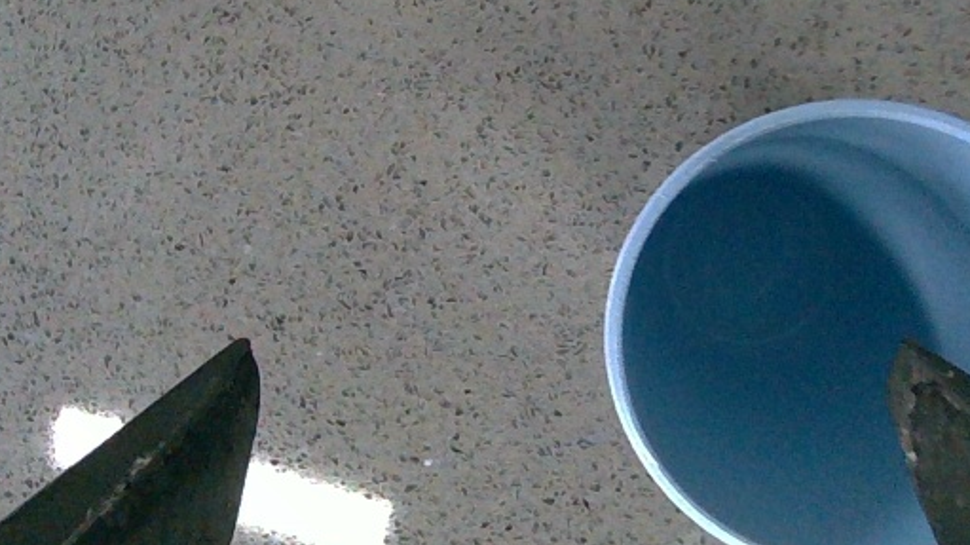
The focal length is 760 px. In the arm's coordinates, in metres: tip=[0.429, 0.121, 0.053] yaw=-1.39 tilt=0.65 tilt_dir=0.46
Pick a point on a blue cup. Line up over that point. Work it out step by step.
Blue cup: pixel (832, 232)
Spot straight below the gripper: (601, 319)
Offset right in the image ≈ 0.066 m
Offset up in the image ≈ 0.027 m
Image right, in the arm's axes = (cos(yaw), sin(yaw)) = (cos(-1.39), sin(-1.39)) = (0.180, -0.984)
Image up, in the arm's axes = (-sin(yaw), cos(yaw)) = (0.984, 0.180)
Move = offset right × image right + offset up × image up = 0.066 × (0.180, -0.984) + 0.027 × (0.984, 0.180) = (0.038, -0.060) m
New position = tip + move = (0.429, 0.121) + (0.038, -0.060) = (0.467, 0.061) m
Length of the move = √(0.038² + (-0.060)²) = 0.071 m
Lined up already (within 0.02 m)? 0.071 ≥ 0.02, so no
